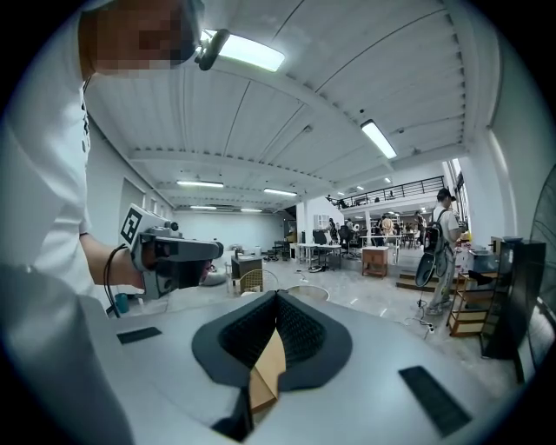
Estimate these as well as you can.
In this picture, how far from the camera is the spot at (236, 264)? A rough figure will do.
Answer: Roughly 251 cm from the viewpoint.
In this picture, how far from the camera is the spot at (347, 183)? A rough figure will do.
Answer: Roughly 376 cm from the viewpoint.
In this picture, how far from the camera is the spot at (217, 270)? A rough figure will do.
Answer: Roughly 317 cm from the viewpoint.
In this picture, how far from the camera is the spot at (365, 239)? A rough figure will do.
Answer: Roughly 392 cm from the viewpoint.
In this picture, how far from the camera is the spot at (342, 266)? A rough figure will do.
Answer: Roughly 404 cm from the viewpoint.
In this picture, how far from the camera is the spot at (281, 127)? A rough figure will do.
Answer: Roughly 181 cm from the viewpoint.
